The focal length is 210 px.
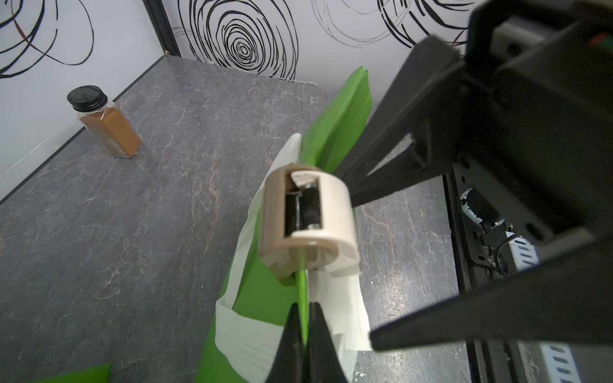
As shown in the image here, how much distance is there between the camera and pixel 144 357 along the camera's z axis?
0.249m

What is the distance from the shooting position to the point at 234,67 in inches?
24.44

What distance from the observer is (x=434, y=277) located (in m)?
0.321

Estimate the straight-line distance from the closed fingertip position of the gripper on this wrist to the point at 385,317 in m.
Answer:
0.247

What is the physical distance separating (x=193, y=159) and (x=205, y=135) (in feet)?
0.193

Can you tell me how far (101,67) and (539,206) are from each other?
691mm

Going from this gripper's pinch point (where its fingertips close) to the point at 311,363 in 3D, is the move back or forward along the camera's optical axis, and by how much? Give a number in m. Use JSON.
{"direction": "back", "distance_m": 0.032}

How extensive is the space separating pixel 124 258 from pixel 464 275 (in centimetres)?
49.9

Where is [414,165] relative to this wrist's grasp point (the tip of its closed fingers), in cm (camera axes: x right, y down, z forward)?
(6.1, -6.5, 2.2)

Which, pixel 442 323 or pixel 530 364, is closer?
pixel 442 323

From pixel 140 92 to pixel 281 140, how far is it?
344 mm

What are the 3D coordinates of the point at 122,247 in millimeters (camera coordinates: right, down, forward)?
(-262, 74, 309)

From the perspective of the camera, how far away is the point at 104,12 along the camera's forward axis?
441mm

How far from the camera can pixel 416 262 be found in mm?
332

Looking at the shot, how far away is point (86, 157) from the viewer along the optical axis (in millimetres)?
383

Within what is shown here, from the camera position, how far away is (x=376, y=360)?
264 millimetres

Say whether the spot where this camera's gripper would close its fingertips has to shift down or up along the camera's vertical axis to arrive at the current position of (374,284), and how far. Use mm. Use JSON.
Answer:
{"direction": "down", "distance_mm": 74}

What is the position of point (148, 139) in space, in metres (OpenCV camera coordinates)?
(-0.301, -0.099, 0.416)

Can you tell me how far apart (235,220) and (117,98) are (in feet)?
1.365

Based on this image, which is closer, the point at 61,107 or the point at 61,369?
the point at 61,369

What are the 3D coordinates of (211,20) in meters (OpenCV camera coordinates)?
(-0.234, -0.408, 0.540)

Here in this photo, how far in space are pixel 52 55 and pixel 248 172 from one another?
1.298ft

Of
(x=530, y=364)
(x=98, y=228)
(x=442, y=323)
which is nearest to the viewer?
(x=442, y=323)

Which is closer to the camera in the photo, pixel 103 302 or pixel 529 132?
pixel 529 132

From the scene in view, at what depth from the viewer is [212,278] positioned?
0.977ft

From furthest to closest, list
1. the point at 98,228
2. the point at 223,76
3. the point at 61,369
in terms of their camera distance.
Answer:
the point at 223,76
the point at 98,228
the point at 61,369

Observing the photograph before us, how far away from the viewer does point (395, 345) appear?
2.70 inches
